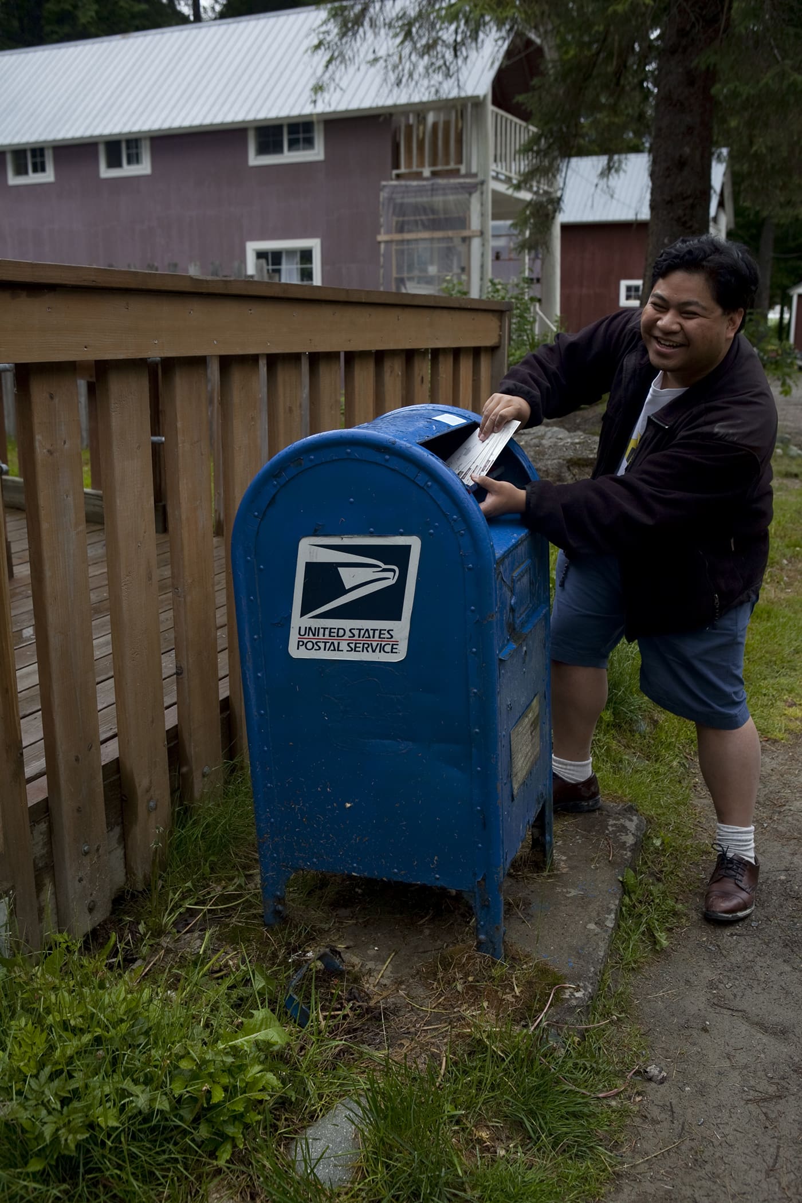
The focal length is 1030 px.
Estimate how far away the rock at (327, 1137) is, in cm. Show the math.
Endpoints: (345, 1098), (345, 1185)
Actual size ~ 16.0 cm
Size in the image = 1185 - 1098 = 87 px
Depth = focal length * actual size / size in the image = 1030 * 16.0 / 87 = 189.4 cm
